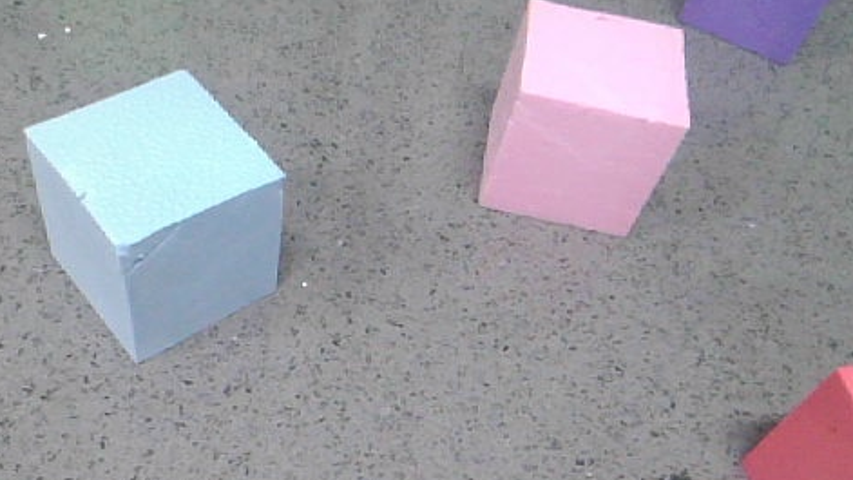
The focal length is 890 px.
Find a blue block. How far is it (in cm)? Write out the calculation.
Pixel: (162, 200)
Edges: (108, 98), (222, 317)
Size in the image = sqrt((222 - 108)^2 + (317 - 98)^2) = 247 px
True size: about 8.2 cm
Distance from the camera = focal length * true size / size in the image = 890 * 8.2 / 247 = 29.5 cm
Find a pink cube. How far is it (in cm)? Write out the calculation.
Pixel: (593, 111)
Edges: (568, 223), (612, 15)
Size in the image = sqrt((612 - 568)^2 + (223 - 15)^2) = 213 px
True size: about 8.1 cm
Distance from the camera = focal length * true size / size in the image = 890 * 8.1 / 213 = 33.8 cm
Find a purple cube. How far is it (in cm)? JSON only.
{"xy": [761, 2], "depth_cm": 43.4}
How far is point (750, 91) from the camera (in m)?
0.434
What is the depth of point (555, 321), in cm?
33.8
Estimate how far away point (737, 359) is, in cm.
33.8
